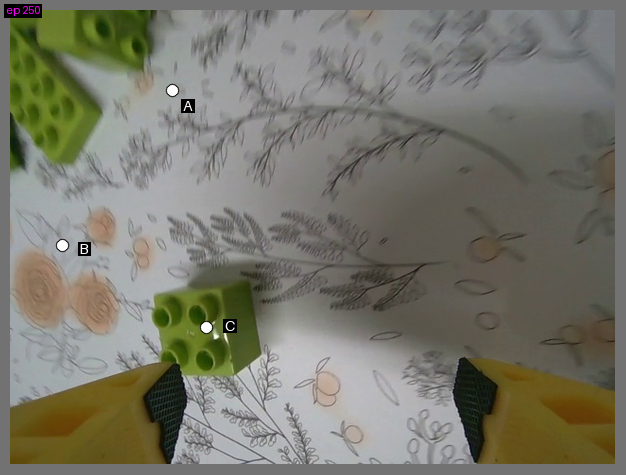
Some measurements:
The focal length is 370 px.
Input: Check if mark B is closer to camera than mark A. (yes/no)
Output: No.
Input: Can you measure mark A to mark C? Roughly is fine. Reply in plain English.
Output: The real-world distance between mark A and mark C is approximately 98 mm.
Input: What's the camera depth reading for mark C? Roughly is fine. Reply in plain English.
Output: The camera sees mark C at a depth of 131 mm.
